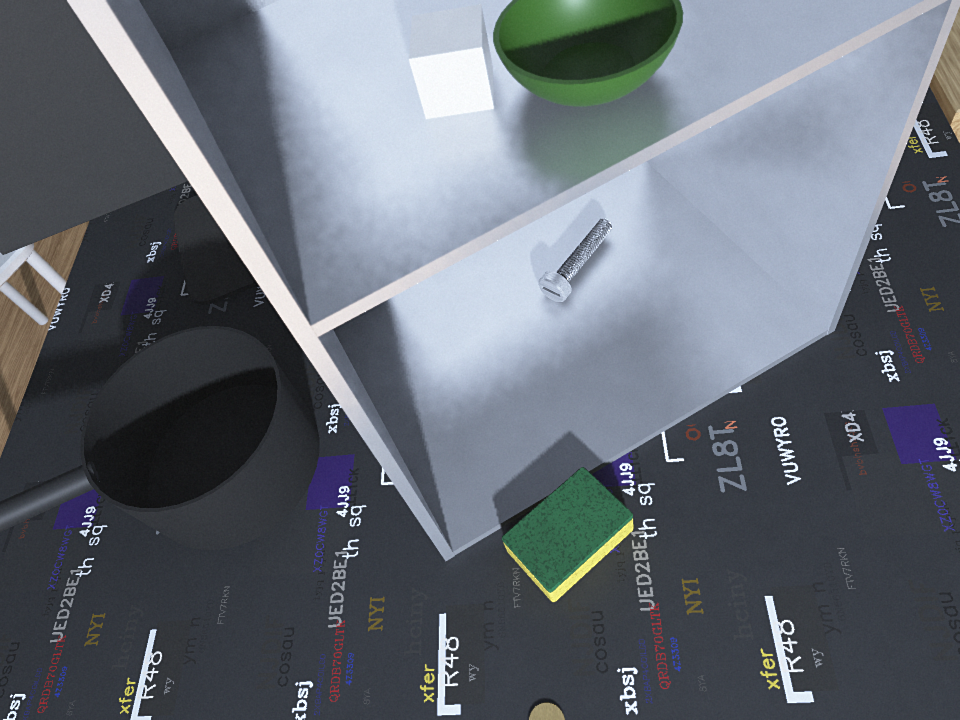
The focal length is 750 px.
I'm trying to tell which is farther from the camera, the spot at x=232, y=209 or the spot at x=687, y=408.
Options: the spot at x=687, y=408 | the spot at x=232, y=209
the spot at x=687, y=408
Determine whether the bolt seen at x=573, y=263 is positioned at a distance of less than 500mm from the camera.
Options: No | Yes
No
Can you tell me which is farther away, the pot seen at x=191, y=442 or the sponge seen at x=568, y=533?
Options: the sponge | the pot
the pot
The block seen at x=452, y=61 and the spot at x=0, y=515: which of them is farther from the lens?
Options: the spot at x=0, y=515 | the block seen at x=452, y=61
the spot at x=0, y=515
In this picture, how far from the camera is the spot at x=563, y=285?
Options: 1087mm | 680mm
680mm
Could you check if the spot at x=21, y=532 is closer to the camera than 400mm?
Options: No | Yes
No
